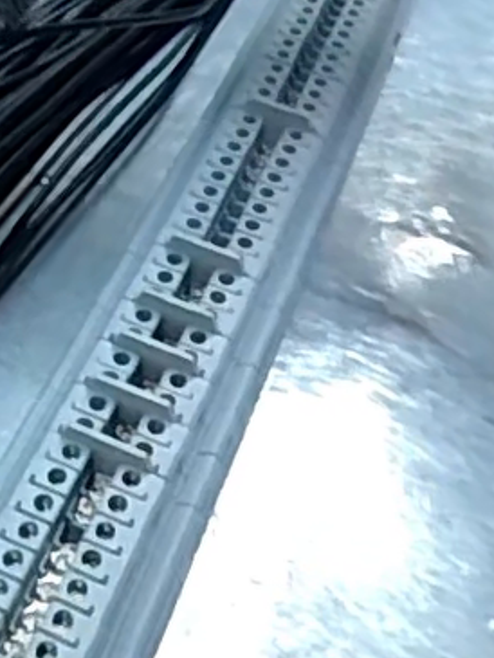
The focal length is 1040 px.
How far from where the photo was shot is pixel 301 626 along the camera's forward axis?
0.837 ft

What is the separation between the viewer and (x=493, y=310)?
322mm

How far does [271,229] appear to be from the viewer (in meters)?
0.261

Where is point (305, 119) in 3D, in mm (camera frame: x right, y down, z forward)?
(16, -58, 286)

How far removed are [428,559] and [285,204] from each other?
94 millimetres

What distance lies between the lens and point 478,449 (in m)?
0.292

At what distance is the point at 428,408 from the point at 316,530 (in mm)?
51

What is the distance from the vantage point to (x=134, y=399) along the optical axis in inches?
8.73

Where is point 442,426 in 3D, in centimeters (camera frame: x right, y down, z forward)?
(5.3, 2.5, 29.4)

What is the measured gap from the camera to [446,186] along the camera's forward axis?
1.151 feet

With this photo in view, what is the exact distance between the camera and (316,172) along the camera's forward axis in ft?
0.919

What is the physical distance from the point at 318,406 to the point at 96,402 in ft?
0.276

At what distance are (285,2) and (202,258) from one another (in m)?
0.114

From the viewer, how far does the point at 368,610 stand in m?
0.260

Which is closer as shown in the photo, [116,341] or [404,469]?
[116,341]

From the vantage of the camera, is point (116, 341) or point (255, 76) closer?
point (116, 341)

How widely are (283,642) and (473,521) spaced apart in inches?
2.38

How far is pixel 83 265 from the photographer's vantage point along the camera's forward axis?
306 millimetres

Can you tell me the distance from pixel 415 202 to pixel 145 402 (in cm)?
15.3

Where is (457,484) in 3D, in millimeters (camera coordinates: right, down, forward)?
(54, 39, 285)
